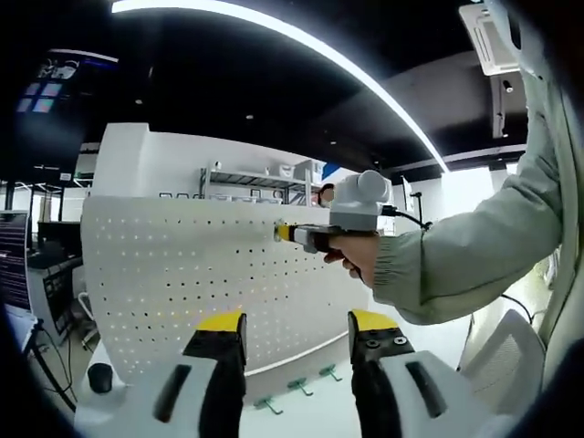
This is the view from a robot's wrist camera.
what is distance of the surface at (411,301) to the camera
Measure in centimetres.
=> The camera is 16.4 centimetres from the surface at (411,301).
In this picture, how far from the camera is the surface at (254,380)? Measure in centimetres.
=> About 29.7 centimetres from the camera.
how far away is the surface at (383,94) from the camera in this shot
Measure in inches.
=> That's 65.5 inches.
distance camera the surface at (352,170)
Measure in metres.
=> Somewhere near 4.626 metres.
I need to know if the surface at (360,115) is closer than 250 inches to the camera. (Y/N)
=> Y
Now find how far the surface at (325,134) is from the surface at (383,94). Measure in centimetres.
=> Just about 164.0 centimetres.
